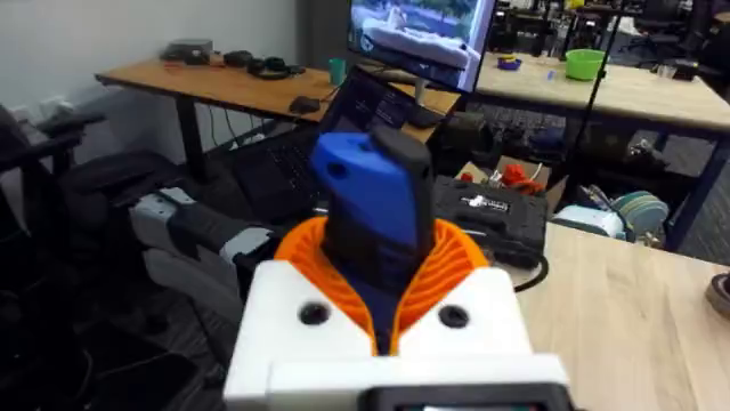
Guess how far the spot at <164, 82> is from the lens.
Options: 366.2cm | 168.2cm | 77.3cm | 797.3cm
168.2cm
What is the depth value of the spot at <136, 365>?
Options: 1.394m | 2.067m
1.394m
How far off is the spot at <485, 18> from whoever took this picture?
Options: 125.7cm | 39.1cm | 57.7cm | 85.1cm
125.7cm
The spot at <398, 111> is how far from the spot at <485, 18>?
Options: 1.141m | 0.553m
0.553m
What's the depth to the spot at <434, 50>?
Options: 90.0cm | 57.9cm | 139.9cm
139.9cm
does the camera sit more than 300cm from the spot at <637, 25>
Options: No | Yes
Yes
